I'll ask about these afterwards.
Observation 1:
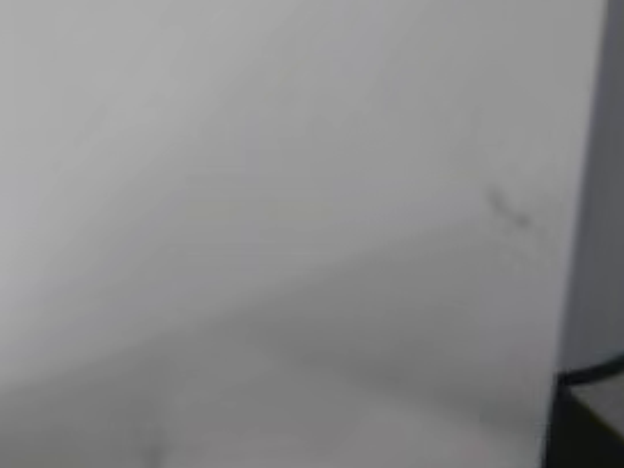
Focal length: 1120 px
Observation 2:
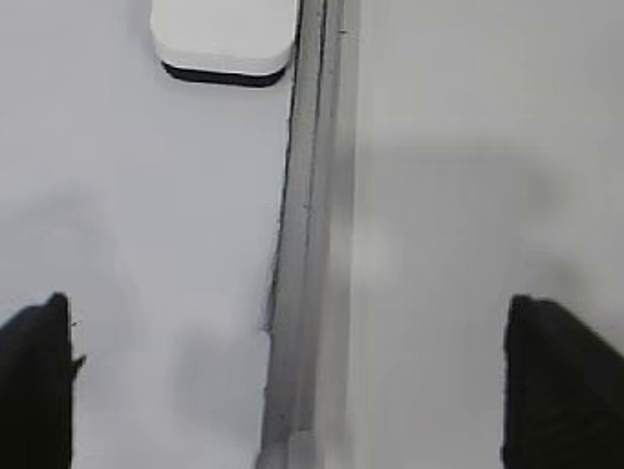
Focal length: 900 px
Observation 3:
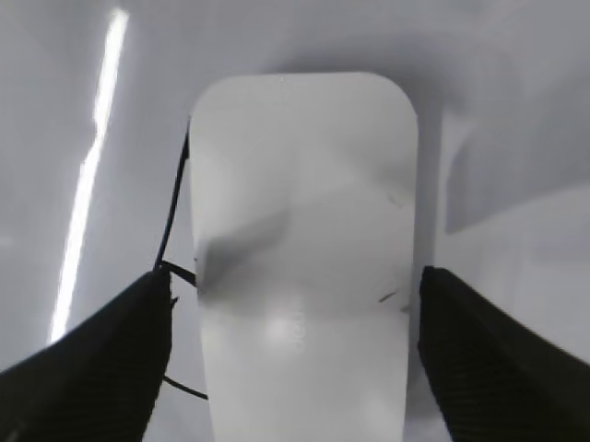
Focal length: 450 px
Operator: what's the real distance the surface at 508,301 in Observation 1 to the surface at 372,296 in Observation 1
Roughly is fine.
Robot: 1 centimeter.
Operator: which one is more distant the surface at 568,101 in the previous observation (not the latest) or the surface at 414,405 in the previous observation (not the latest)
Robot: The surface at 568,101 in the previous observation (not the latest).
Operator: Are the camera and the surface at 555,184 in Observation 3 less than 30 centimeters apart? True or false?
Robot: True.
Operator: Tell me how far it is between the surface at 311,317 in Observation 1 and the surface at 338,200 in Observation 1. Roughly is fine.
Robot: 1 centimeter.
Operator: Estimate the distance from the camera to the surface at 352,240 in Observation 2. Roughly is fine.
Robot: 35 centimeters.
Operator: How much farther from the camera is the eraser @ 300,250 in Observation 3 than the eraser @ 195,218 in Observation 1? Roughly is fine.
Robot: 3 centimeters.
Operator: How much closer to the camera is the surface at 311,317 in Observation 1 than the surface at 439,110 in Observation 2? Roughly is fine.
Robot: 30 centimeters.
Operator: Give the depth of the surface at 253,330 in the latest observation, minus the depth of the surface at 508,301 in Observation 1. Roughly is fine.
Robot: 4 centimeters.
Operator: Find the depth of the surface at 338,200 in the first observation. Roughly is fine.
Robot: 9 centimeters.
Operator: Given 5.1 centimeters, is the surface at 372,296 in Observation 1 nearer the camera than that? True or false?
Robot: False.
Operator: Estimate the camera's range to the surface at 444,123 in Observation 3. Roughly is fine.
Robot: 14 centimeters.
